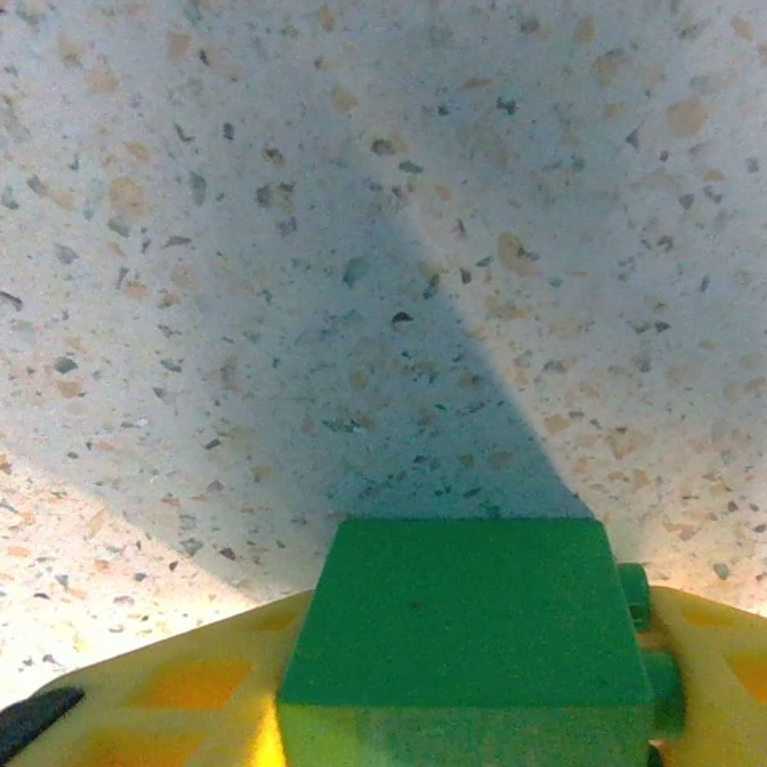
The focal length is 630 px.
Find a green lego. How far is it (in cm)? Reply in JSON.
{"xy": [472, 643], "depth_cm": 7.0}
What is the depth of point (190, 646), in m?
0.07
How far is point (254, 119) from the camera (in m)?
0.07
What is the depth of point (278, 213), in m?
0.07
